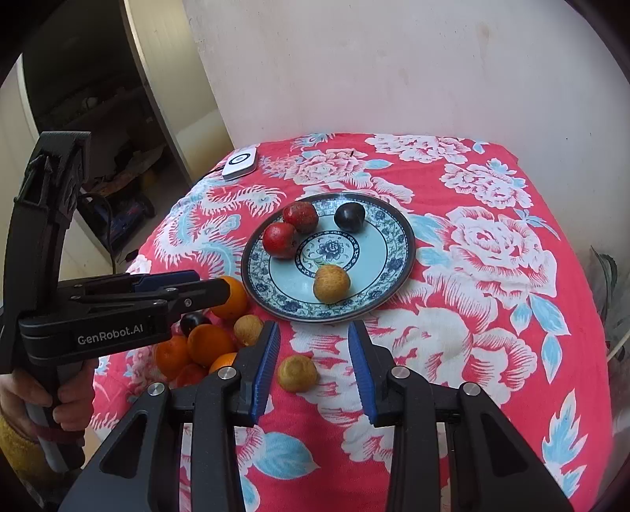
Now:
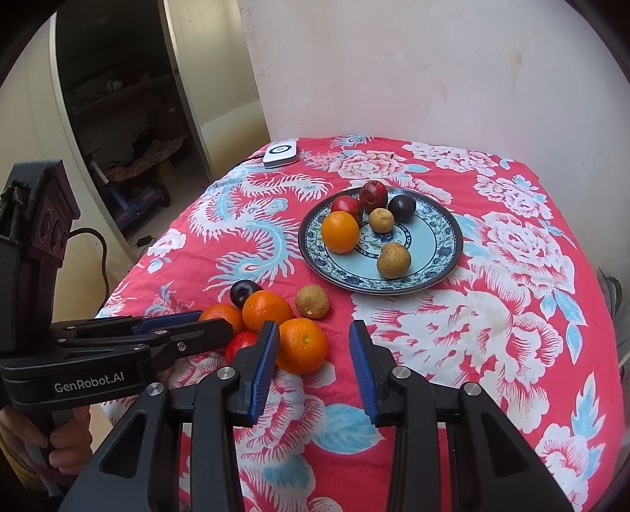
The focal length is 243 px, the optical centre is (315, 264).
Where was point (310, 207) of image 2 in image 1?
[258, 224]
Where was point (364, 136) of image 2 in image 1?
[325, 134]
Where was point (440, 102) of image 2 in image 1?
[402, 89]
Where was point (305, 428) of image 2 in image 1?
[248, 453]
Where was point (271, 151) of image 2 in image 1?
[230, 161]
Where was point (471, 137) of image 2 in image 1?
[440, 122]
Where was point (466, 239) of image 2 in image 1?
[423, 245]
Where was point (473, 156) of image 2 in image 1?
[443, 143]
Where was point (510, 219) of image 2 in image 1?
[480, 213]
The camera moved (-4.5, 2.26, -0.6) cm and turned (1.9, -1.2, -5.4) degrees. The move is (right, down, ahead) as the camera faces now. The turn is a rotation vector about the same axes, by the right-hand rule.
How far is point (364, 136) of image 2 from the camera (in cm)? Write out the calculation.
Same point in image 1: (325, 134)
Lens distortion: too large to triangulate
Estimated depth ≈ 41.4 cm
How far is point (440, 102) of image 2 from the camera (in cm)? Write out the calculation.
Same point in image 1: (402, 89)
Lens distortion: too large to triangulate
Estimated depth ≈ 31.6 cm
